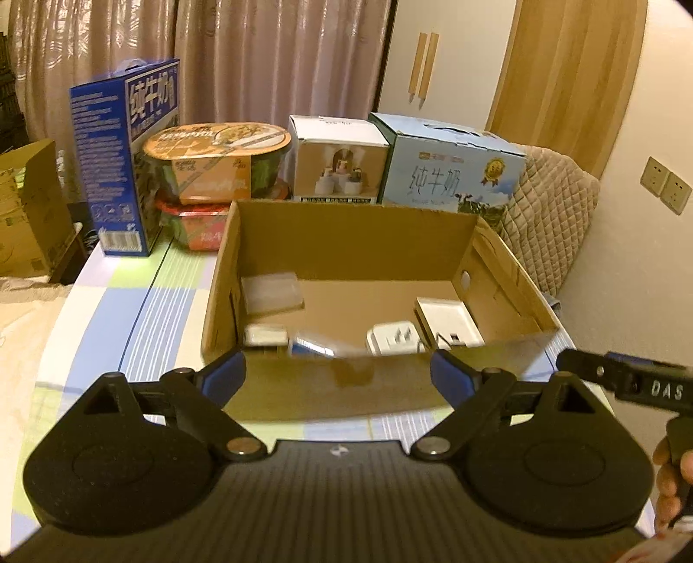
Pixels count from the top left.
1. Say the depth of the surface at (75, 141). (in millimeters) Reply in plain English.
The distance between the lens and the surface at (75, 141) is 293 millimeters.
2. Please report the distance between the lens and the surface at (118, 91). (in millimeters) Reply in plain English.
In camera coordinates, the surface at (118, 91) has a depth of 271 millimeters.
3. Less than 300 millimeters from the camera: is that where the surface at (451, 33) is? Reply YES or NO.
NO
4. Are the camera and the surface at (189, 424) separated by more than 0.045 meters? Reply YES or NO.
YES
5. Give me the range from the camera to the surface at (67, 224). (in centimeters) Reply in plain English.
Seen from the camera, the surface at (67, 224) lies at a depth of 86.8 centimeters.
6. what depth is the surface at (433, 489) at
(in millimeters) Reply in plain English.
The surface at (433, 489) lies at roughly 47 millimeters from the camera.
